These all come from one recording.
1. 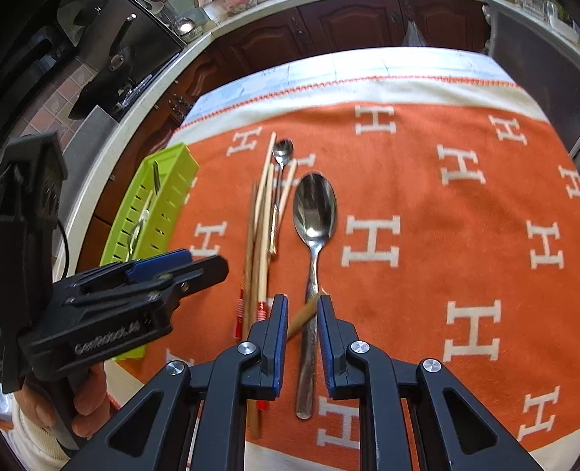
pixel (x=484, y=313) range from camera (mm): 122
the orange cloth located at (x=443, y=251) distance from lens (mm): 156
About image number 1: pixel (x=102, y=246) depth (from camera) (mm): 377
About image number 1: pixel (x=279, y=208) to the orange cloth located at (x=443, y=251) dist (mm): 154
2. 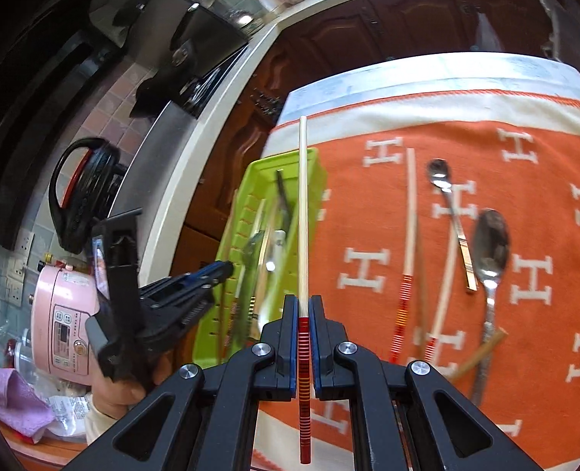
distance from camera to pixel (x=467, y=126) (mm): 197
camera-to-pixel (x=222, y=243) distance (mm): 309
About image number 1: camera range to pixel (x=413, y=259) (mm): 164
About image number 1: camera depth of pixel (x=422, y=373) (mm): 59
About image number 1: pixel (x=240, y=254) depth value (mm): 229
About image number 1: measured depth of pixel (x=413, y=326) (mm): 144
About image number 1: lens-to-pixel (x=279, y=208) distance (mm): 229
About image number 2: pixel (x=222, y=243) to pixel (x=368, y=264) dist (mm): 190
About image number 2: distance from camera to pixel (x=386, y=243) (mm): 224
